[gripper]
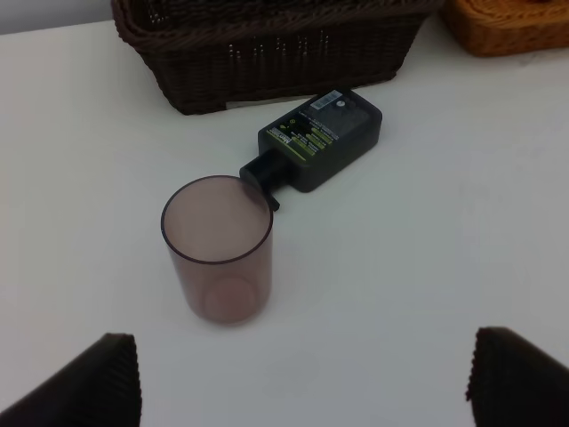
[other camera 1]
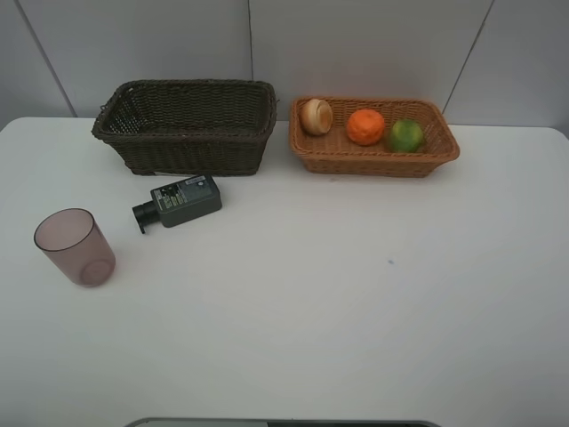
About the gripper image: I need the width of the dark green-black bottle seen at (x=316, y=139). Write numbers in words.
seven centimetres
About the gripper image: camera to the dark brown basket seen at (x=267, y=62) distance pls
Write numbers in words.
fifty centimetres
